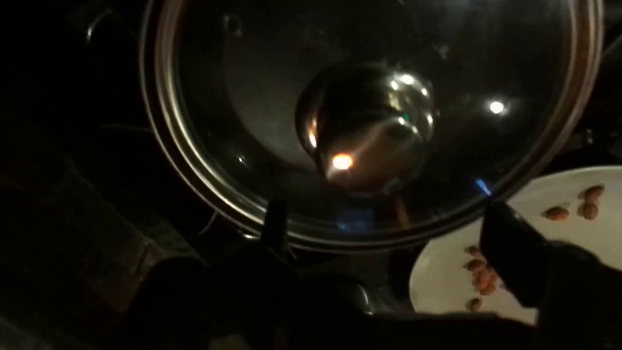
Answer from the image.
<question>Of the two, the surface at 395,212 and the surface at 549,155, which is closest to the camera?</question>
<answer>surface at 549,155</answer>
<question>Okay, the surface at 613,177 versus the surface at 496,152: which one's closer to the camera?</question>
<answer>surface at 496,152</answer>
<question>How much distance separates the camera from the surface at 292,235, in millimeters? Number only.</question>
<answer>249</answer>
<question>How far off is the surface at 470,138 from whoever took this picture, in millimeters? Number only.</question>
<answer>219</answer>
<question>Estimate the distance from the camera to the surface at 293,171. In millimeters, please. Number only.</question>
<answer>241</answer>
